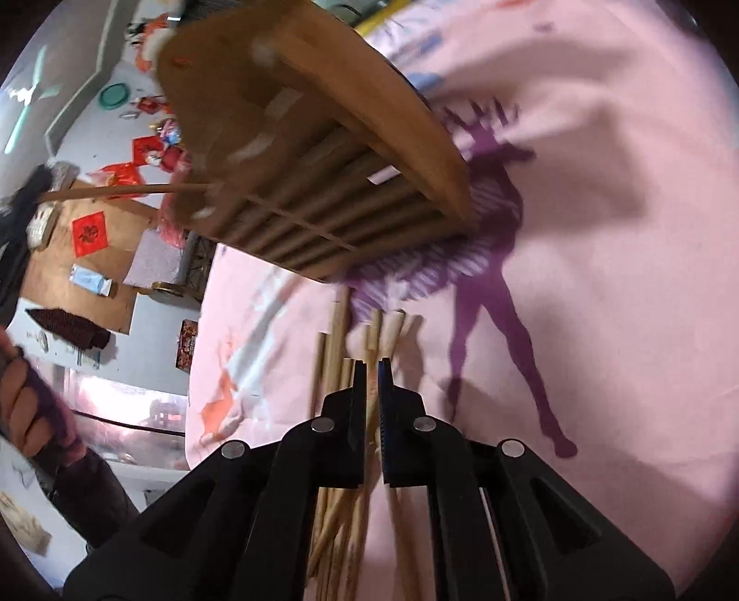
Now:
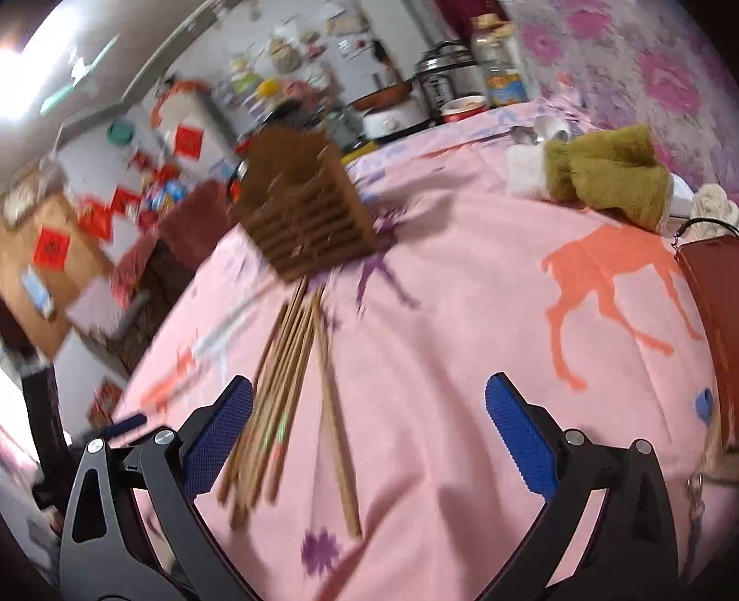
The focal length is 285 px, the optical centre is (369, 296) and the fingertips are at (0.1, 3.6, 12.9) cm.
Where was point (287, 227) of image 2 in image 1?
[277, 217]
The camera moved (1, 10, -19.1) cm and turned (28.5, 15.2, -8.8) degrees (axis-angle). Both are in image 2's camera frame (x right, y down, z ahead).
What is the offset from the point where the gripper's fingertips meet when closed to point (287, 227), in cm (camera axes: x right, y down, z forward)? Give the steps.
In image 1: (277, 217)
Lens distortion: small
Without the rotation = (277, 217) rotated by (-28.5, -15.2, 8.8) degrees = (190, 340)
Shift in y = 340 − 227 = 113 px
Pixels from centre = 340 − 296 = 44 px
Depth = (focal length × move down − pixels from centre × move ahead) ÷ shift = (285 × 10 − 44 × (-19.1)) ÷ 113 = (2850 − (-840.4)) ÷ 113 = 3690.4 ÷ 113 = 32.7 cm
Right of the camera ≈ -9.9 cm
Down from the camera ≈ -8.3 cm
From the fingertips = (right, down, depth) − fingertips = (-9.9, -8.3, 32.7) − (0.1, 3.6, 12.9) = (-10.0, -11.9, 19.8) cm
Would the fingertips close on that exact spot? no
